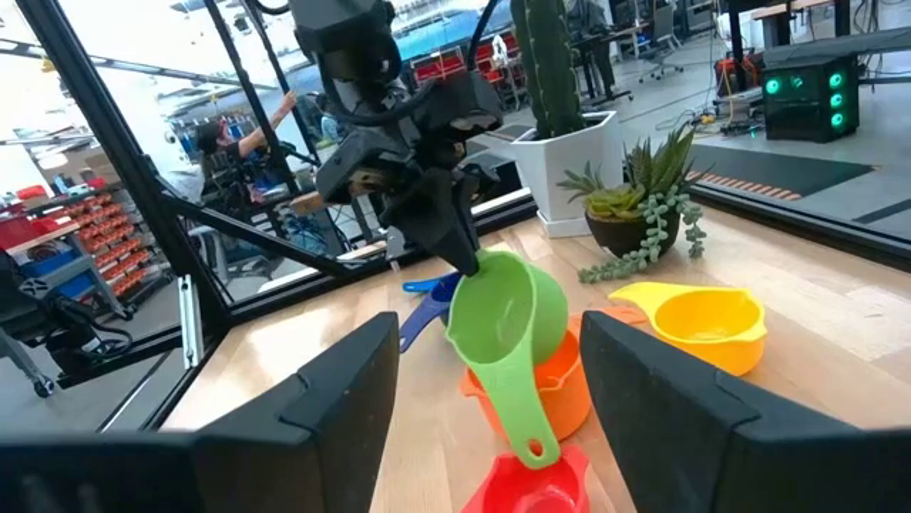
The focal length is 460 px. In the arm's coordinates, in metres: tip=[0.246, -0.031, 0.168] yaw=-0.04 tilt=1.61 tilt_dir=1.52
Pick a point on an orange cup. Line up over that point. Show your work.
Orange cup: pixel (561, 384)
Where the gripper would land: below the image
Error right in the image ≈ 0.017 m
Error up in the image ≈ 0.159 m
Image right, in the arm's axes = (cos(yaw), sin(yaw)) = (cos(-0.04), sin(-0.04)) = (0.999, -0.040)
Image up, in the arm's axes = (-sin(yaw), cos(yaw)) = (0.040, 0.999)
Move = error right × image right + error up × image up = 0.017 × (0.999, -0.040) + 0.159 × (0.040, 0.999) = (0.023, 0.158) m
Goal = tip + move = (0.246, -0.031) + (0.023, 0.158) = (0.269, 0.127) m
Length of the move = √(0.023² + 0.158²) = 0.160 m
Lined up already (within 0.02 m)? 0.160 ≥ 0.02, so no
